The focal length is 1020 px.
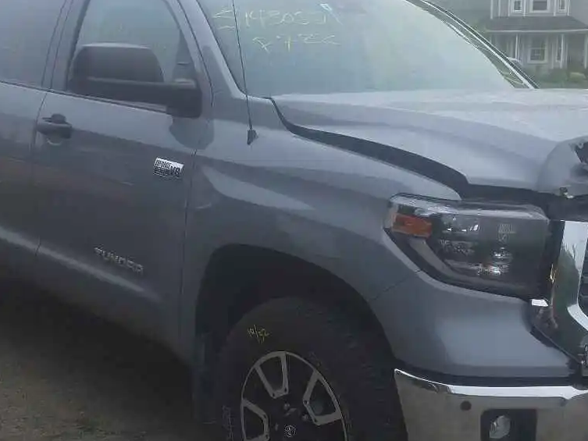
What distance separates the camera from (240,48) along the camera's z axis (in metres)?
3.70

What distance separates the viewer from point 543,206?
2.73 meters

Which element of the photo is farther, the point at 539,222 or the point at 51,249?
the point at 51,249

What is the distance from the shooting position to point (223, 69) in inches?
141

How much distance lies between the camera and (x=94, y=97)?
13.5 feet

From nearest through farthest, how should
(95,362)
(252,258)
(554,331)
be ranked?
1. (554,331)
2. (252,258)
3. (95,362)

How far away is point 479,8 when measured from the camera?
570 inches

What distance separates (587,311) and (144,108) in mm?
1884

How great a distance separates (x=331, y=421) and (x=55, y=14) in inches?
98.3

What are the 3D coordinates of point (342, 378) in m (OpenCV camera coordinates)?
(0.14, 0.45, 2.89)

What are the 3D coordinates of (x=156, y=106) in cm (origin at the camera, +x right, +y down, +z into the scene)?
(-51, -42, 379)

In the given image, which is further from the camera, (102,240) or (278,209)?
(102,240)

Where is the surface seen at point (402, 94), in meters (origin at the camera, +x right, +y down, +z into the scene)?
(0.39, -0.45, 3.60)

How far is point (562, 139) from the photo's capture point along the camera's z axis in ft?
9.02

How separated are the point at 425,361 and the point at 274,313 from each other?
0.59 metres

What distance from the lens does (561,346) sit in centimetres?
267

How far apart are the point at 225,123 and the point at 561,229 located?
4.18 ft

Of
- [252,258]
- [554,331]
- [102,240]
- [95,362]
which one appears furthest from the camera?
[95,362]

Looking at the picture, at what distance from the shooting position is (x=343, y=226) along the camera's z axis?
2.91 meters

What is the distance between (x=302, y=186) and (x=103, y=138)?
3.90 ft

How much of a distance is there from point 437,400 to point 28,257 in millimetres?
2418

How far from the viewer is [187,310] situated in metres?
3.57

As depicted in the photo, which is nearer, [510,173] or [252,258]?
[510,173]
